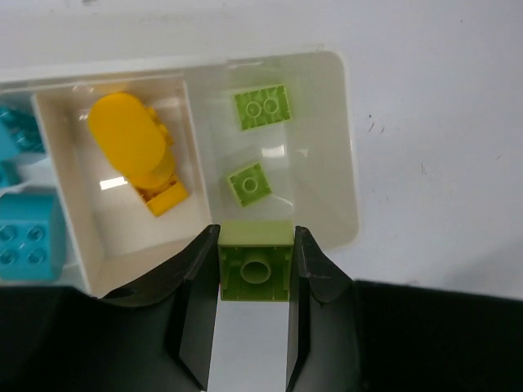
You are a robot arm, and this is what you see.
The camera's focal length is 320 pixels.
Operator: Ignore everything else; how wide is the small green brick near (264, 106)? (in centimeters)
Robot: Around 2.9 centimeters across.
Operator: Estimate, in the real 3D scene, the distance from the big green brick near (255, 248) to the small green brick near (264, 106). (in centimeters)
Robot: 17.4 centimeters or so.
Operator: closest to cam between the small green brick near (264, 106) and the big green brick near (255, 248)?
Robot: The big green brick sits closer.
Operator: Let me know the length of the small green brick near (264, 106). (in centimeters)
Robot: Looks like 4.5 centimeters.
